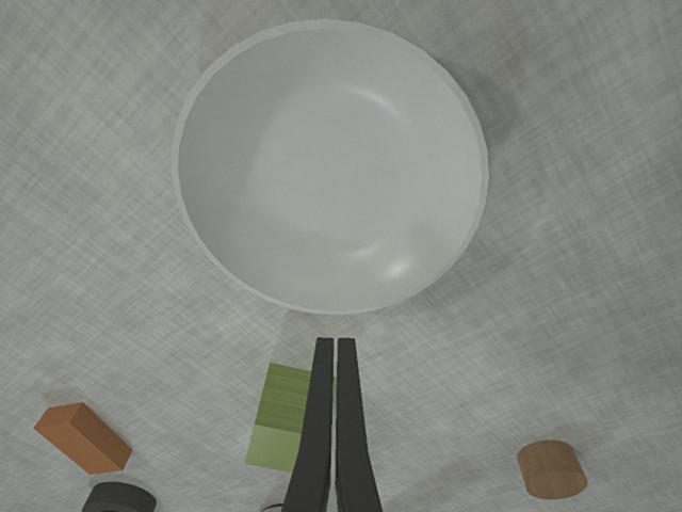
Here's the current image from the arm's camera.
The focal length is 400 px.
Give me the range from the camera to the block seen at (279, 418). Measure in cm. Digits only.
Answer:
25.5
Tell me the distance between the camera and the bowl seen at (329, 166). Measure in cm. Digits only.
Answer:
19.7
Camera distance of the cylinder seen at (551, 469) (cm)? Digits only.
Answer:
30.6
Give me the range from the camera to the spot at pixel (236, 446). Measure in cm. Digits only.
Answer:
35.2
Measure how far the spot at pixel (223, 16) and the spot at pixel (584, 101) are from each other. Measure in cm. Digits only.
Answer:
16.1
